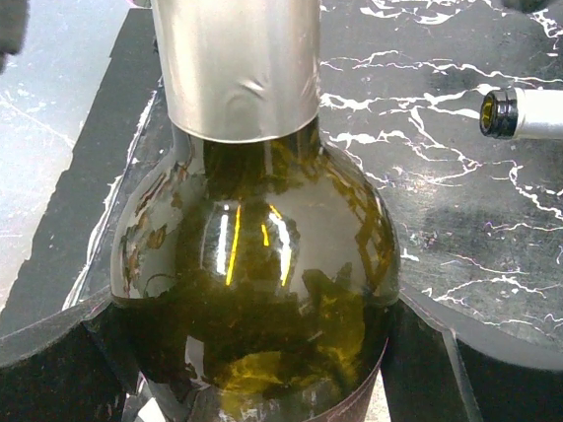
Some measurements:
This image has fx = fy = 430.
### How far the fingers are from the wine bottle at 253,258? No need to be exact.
7 centimetres

